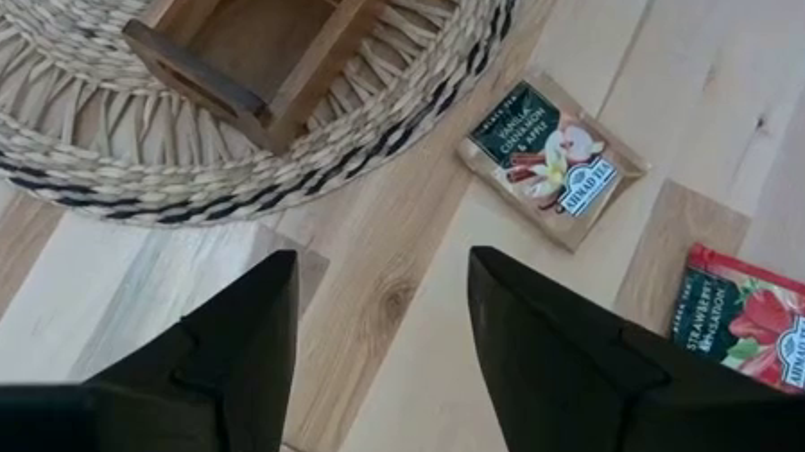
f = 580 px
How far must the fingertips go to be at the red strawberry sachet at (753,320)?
approximately 10.2 inches

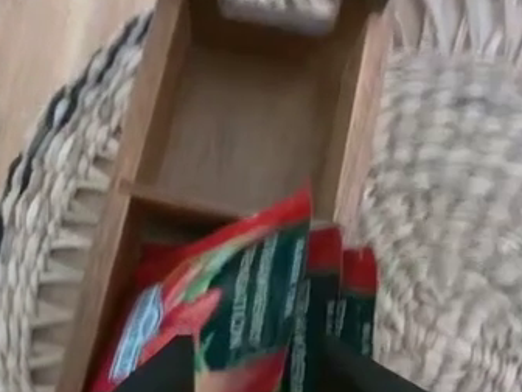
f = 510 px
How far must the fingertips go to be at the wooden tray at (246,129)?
approximately 4.8 inches

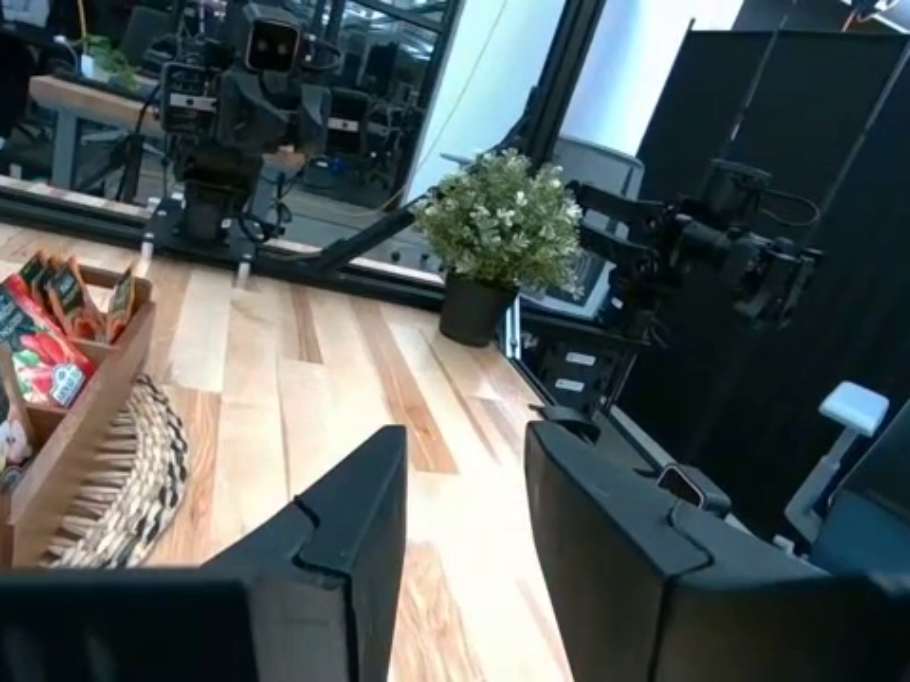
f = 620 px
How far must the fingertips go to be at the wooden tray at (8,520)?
approximately 8.3 inches

